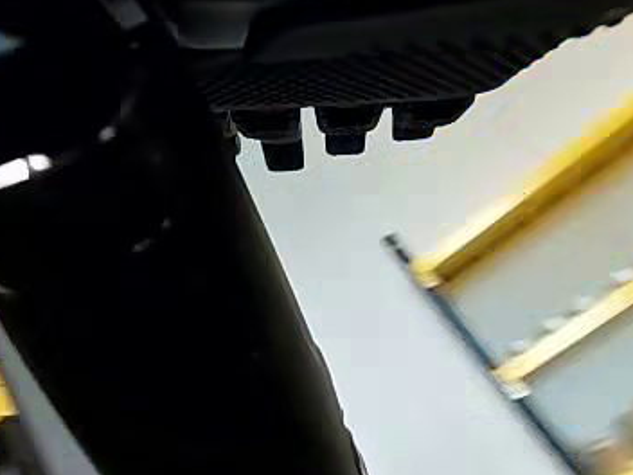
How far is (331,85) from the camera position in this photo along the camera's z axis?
7.0 cm

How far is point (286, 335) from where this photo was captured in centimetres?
7.2

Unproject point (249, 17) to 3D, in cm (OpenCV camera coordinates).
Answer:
(-0.7, -2.2, 5.6)

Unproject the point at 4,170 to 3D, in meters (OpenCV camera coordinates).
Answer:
(-0.031, -0.007, 0.053)

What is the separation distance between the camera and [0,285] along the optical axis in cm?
5.9

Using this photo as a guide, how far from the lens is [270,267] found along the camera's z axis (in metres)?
0.071

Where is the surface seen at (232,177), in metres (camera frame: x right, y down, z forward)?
(-0.010, -0.007, 0.065)

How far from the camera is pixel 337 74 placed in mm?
67

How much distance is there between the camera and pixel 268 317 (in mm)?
69

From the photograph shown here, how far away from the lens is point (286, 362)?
7.2 cm

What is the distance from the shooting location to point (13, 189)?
54 mm

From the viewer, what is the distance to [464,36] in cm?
6.0
